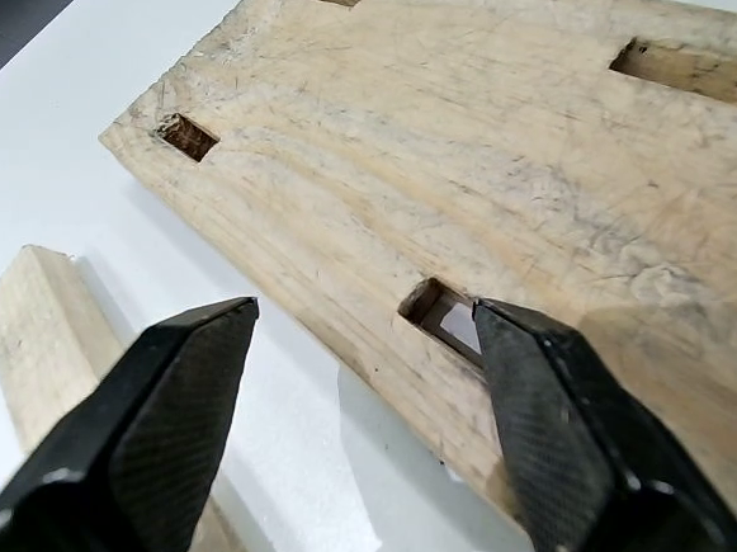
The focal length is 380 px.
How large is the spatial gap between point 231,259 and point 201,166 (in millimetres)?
45

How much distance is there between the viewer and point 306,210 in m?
0.123

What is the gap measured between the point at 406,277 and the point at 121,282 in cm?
12.4

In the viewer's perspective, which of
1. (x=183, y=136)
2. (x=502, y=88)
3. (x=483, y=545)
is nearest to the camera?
(x=483, y=545)

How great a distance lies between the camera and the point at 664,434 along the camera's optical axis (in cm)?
5.3

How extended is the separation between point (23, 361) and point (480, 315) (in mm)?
156

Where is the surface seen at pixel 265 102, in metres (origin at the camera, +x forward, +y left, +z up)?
(0.152, 0.039, 0.067)

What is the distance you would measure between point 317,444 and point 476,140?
101 mm

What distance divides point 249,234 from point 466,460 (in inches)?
3.61

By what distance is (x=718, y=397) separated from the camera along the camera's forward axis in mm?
75

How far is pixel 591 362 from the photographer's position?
6.2cm

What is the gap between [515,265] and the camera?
0.319 feet

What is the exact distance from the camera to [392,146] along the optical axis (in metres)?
0.124

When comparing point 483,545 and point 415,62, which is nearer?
point 483,545

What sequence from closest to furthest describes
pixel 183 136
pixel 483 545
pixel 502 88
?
1. pixel 483 545
2. pixel 502 88
3. pixel 183 136

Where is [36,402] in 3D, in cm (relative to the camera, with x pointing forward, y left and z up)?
(12.5, 10.8, -4.1)

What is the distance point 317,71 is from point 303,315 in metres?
0.098

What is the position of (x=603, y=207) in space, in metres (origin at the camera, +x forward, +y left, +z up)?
(0.097, -0.059, 0.017)

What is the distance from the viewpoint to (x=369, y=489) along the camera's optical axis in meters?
0.101

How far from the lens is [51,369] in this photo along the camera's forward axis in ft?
0.421

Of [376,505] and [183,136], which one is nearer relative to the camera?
[376,505]

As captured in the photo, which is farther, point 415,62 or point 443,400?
point 415,62

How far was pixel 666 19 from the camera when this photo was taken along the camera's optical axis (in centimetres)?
11.1
